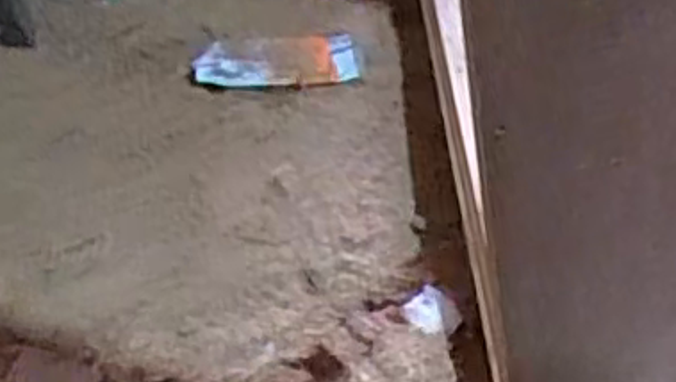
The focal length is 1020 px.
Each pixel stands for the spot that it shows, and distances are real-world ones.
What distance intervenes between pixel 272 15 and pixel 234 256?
280 millimetres

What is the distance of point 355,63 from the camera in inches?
36.01

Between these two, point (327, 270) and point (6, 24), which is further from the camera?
point (6, 24)

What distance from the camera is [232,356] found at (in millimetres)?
680

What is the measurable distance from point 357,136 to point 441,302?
0.196 meters

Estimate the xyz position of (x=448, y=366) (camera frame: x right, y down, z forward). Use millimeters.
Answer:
(73, 116, 676)

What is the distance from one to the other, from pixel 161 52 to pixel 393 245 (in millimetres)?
286

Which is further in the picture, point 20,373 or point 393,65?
point 393,65

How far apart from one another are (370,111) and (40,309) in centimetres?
33.0

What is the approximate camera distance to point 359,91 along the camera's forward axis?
888mm

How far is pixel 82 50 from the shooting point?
0.898 meters

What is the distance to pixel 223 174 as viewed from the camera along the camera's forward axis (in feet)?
2.624

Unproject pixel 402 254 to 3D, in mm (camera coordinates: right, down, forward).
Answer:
(48, 47, 765)

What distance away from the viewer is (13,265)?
711 mm

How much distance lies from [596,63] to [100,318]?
0.455 m

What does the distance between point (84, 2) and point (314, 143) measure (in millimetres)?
275

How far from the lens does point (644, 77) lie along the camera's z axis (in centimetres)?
33.3

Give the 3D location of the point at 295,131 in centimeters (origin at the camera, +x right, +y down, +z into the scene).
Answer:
(-3.6, -5.0, 85.8)

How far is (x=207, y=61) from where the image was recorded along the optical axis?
89.9 centimetres

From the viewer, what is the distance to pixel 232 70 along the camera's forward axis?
89.3cm

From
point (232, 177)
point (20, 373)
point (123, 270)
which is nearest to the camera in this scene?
point (20, 373)

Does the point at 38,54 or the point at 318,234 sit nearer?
the point at 318,234

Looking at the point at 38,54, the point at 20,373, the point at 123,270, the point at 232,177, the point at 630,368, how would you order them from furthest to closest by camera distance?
the point at 38,54, the point at 232,177, the point at 123,270, the point at 20,373, the point at 630,368
